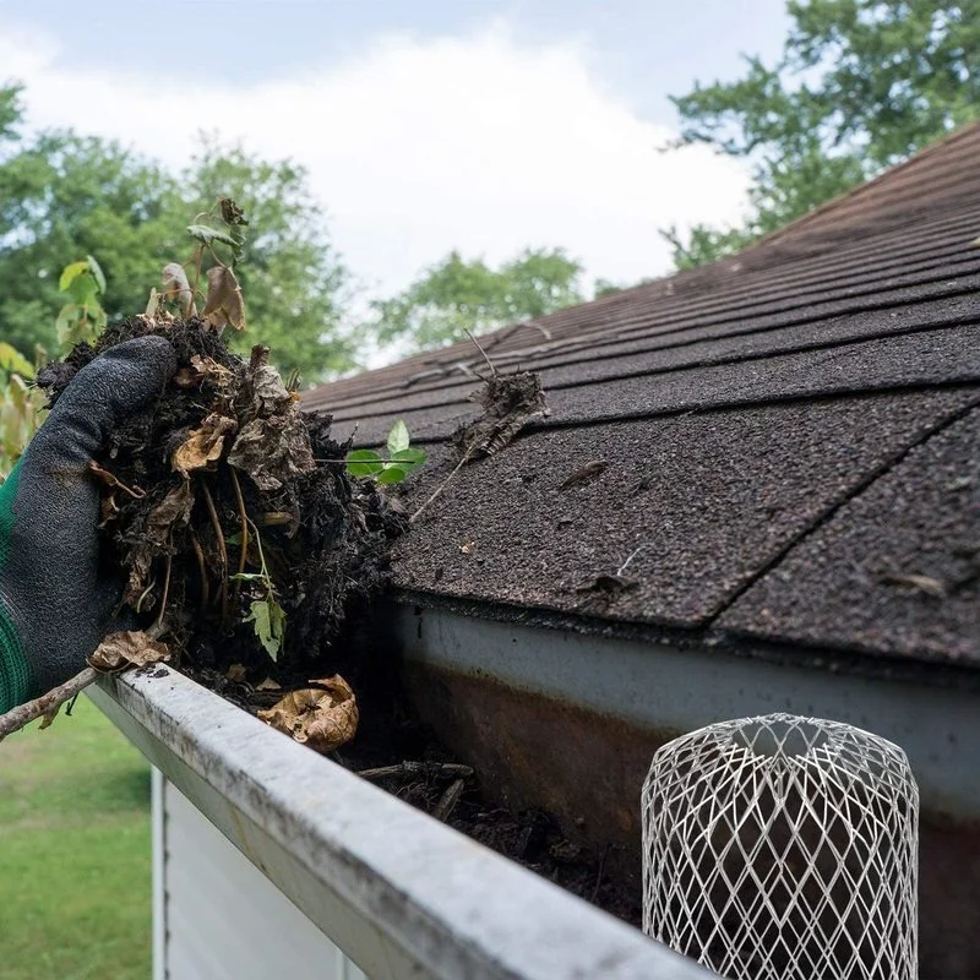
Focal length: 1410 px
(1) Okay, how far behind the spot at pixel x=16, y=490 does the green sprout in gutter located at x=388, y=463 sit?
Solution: 128 mm
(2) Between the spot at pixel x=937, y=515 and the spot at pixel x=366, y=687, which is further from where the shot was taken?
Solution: the spot at pixel x=366, y=687
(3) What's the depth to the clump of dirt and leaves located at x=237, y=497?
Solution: 708 mm
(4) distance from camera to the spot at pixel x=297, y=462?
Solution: 712 mm
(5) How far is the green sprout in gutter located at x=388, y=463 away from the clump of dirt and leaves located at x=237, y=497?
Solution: 124 mm
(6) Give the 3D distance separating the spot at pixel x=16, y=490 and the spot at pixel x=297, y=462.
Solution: 135 mm
